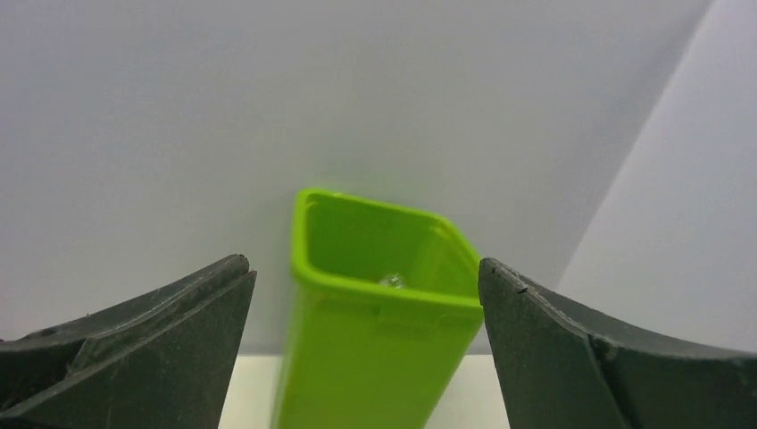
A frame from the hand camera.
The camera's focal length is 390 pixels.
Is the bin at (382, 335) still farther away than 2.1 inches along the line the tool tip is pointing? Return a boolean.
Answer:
True
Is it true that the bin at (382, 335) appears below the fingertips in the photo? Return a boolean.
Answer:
True.
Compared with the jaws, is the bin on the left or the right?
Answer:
Right.
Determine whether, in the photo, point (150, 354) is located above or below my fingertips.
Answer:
Below.
